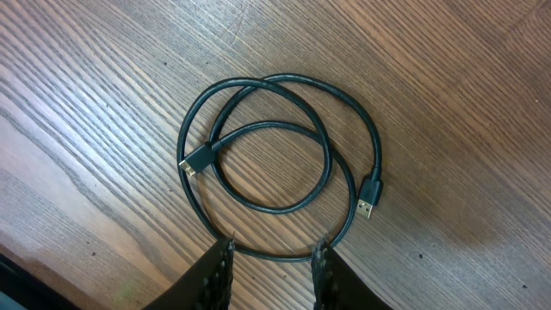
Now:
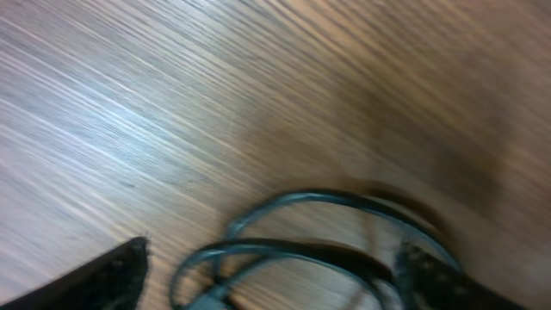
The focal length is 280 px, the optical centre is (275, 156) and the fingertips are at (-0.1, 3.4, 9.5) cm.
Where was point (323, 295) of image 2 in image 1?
[288, 166]
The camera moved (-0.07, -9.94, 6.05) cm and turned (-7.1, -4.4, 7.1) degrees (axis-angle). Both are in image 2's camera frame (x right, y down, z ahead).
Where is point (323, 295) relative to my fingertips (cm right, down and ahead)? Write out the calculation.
Same point in image 1: (288, 166)
Lens distortion: small
With the camera's turn undone = (288, 166) rotated by (7.1, 4.4, -7.1) degrees = (309, 128)
Parallax in y = 128 − 295 = -167 px
Pixels from centre = 128 − 156 = -28 px
Depth = (focal length × move down − pixels from centre × move ahead) / parallax = (280 × (-9.94) − (-28) × 6.05) / (-167) = (-2783.2 − (-169.4)) / (-167) = -2613.8 / (-167) = 15.7 cm
Right of the camera = (x − centre x) × depth / focal length = (323 − 275) × 15.7 / 280 = 2.7 cm
Down from the camera = (y − centre y) × depth / focal length = (295 − 156) × 15.7 / 280 = 7.8 cm
From the fingertips = (right, down, depth) − fingertips = (2.7, 7.8, 15.7) − (-0.1, 3.4, 9.5) = (2.8, 4.4, 6.2) cm
Between the fingers? no
